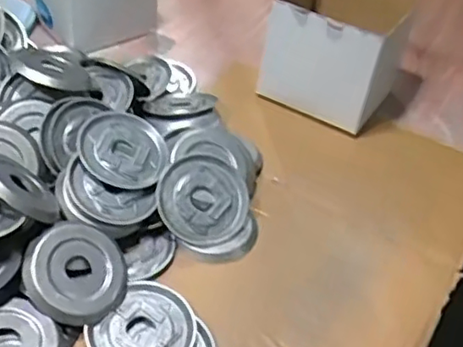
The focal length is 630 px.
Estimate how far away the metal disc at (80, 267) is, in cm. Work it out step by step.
Opposite edges: (21, 274), (127, 274)
Actual size ~ 8.6 cm
Size in the image = 127 - 21 = 106 px
Distance from the camera = focal length * actual size / size in the image = 630 * 8.6 / 106 = 51.1 cm
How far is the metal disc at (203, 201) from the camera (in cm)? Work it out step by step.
Opposite edges: (156, 200), (250, 200)
Actual size ~ 8.7 cm
Size in the image = 250 - 156 = 94 px
Distance from the camera = focal length * actual size / size in the image = 630 * 8.7 / 94 = 58.3 cm
